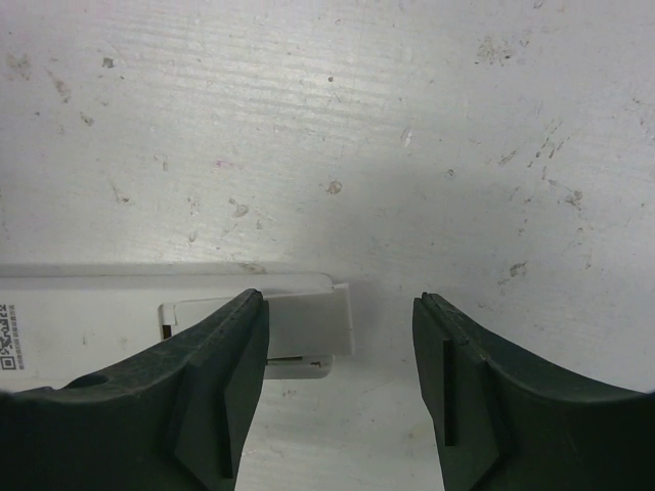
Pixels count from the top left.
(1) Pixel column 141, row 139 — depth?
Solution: 0.170 metres
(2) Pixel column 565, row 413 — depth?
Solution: 0.049 metres
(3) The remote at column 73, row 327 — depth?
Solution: 0.163 metres
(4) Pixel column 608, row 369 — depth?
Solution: 0.174 metres
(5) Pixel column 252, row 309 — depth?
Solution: 0.131 metres
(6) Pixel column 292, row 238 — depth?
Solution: 0.173 metres
